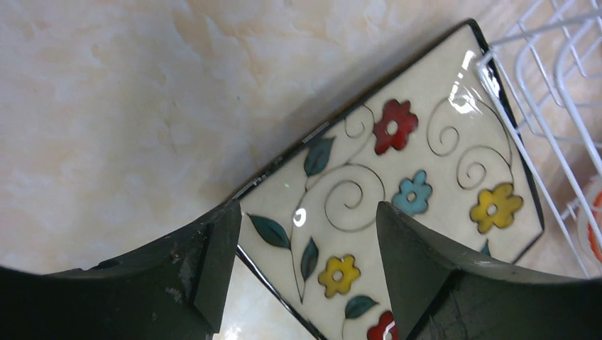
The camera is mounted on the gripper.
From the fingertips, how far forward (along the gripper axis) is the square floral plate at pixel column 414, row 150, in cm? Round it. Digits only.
7
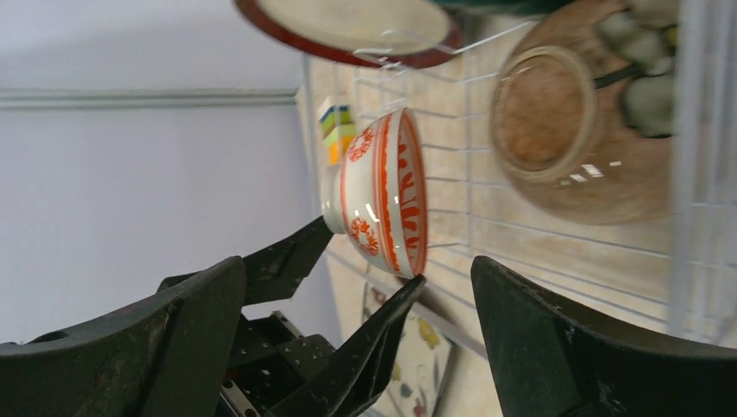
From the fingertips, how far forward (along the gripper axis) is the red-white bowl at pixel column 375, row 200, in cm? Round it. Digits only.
6
